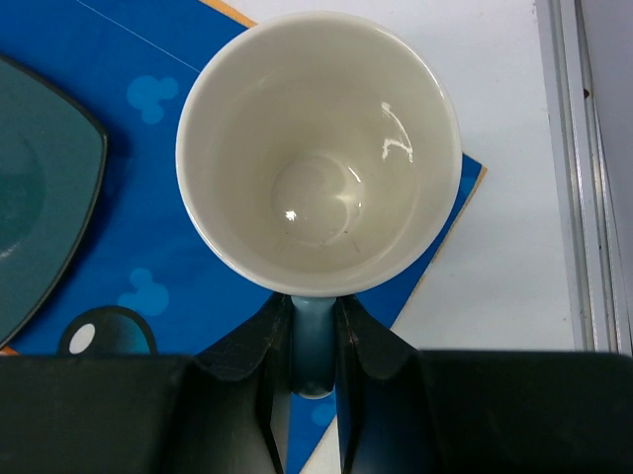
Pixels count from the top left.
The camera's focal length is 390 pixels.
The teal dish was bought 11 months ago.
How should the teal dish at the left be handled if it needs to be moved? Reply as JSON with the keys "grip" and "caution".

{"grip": "hold it gently by the rim and keep it level", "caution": "it may be breakable, so do not drop it or knock it against other things"}

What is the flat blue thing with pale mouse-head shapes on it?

a placemat

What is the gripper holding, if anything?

a cup

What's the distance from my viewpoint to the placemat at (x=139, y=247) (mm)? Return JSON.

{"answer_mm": 266}

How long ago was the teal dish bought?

11 months ago

